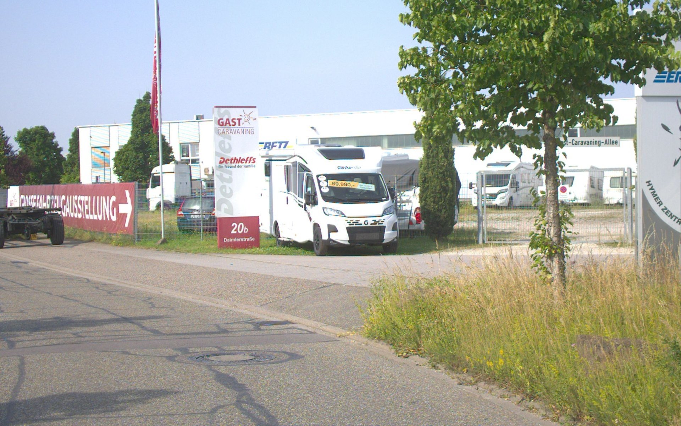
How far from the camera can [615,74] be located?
1096 cm

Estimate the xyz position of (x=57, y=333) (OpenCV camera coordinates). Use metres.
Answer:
(-3.38, 1.50, 14.65)

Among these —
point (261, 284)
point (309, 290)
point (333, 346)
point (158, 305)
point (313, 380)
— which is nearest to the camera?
point (313, 380)

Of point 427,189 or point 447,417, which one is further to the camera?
point 427,189

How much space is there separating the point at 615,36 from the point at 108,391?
524cm

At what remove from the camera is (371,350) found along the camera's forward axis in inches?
495

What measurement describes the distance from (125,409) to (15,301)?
11529mm

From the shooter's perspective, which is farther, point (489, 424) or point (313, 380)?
point (313, 380)

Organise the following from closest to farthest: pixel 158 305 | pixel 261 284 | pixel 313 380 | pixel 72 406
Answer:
1. pixel 72 406
2. pixel 313 380
3. pixel 158 305
4. pixel 261 284

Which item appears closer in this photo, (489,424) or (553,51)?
(489,424)

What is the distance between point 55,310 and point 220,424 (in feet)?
34.0

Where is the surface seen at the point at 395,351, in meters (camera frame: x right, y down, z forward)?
(0.59, 1.44, 12.38)

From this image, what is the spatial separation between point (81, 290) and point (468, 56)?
1340cm

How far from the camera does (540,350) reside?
31.1 ft

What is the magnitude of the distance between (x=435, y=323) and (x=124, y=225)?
103 ft

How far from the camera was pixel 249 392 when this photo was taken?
986cm

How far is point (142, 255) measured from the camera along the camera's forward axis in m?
33.3

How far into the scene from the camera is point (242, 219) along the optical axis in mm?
33741

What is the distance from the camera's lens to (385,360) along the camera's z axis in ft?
38.6

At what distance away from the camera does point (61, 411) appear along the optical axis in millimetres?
8998

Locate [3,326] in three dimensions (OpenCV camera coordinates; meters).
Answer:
(-4.31, 1.51, 15.64)

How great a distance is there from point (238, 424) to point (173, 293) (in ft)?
42.9

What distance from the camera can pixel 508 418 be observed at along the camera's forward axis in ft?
28.3
